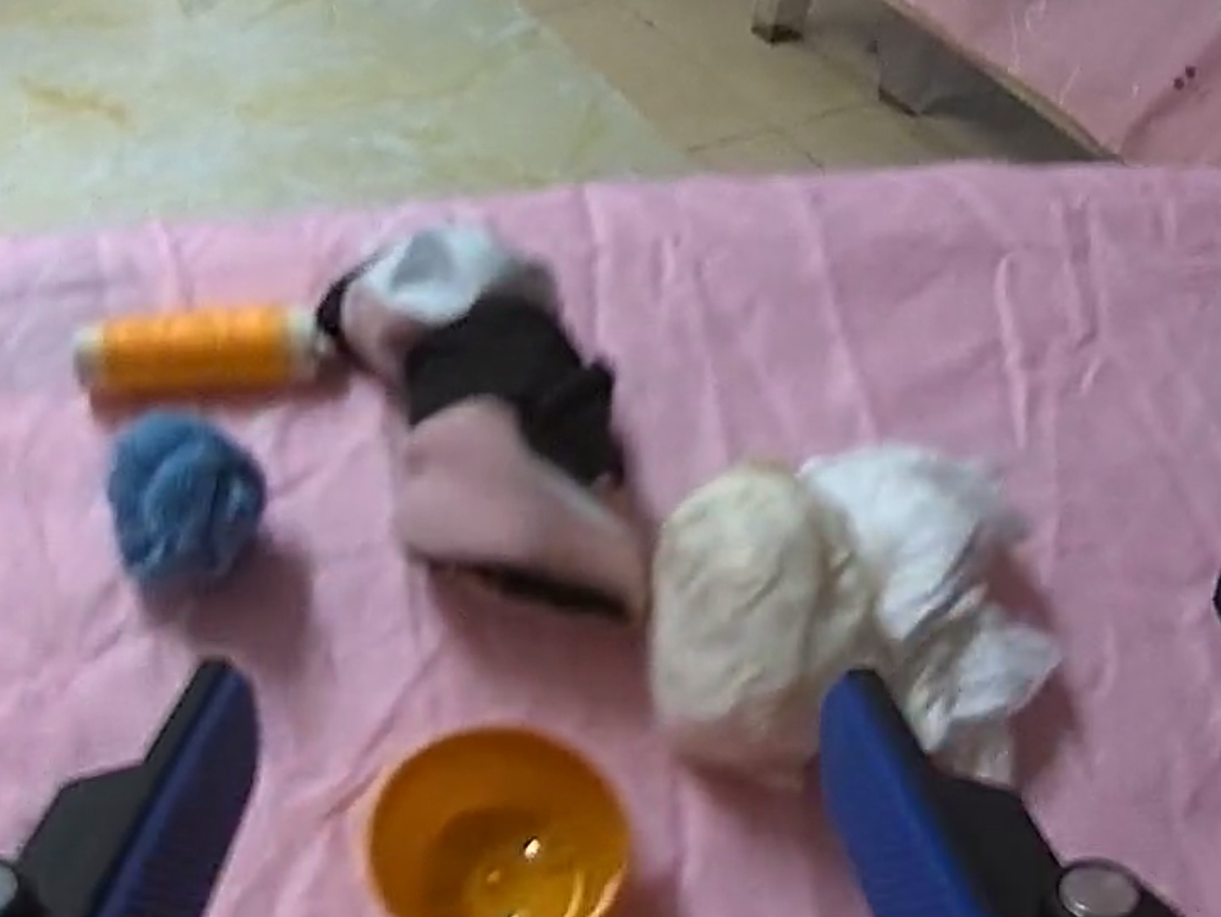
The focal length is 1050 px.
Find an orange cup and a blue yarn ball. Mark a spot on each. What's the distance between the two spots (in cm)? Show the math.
Orange cup: pixel (501, 843), depth ≈ 16.3 cm
Blue yarn ball: pixel (185, 496), depth ≈ 18.1 cm
Difference across the image ≈ 8.0 cm
Depth difference = 18.1 − 16.3 = 1.8 cm
Straight-line distance = √(difference across the image² + depth difference²) = √(8.0² + 1.8²) = 8.2 cm
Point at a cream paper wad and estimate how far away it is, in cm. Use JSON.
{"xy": [760, 614], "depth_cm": 15.3}
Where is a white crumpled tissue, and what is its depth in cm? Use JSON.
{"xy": [937, 555], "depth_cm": 18.4}
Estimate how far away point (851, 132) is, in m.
1.665
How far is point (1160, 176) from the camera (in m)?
0.320
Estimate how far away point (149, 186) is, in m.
1.482
